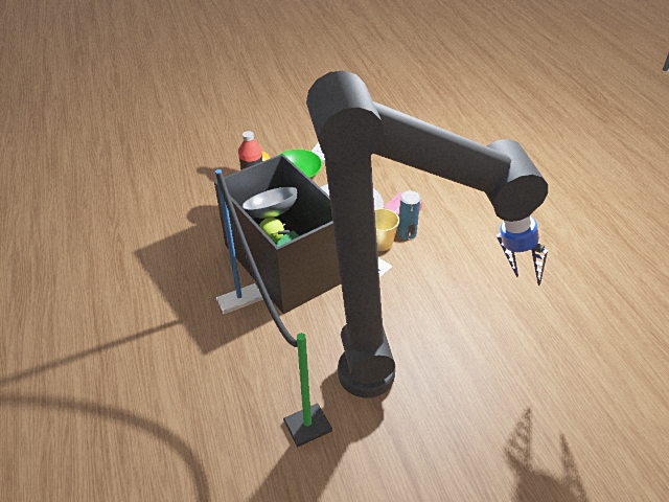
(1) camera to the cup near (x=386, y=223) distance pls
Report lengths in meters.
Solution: 1.75 m or so.
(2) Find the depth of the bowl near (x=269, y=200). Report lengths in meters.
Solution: Its depth is about 1.68 m.
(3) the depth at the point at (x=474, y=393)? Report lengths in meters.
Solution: I'd estimate 1.41 m.
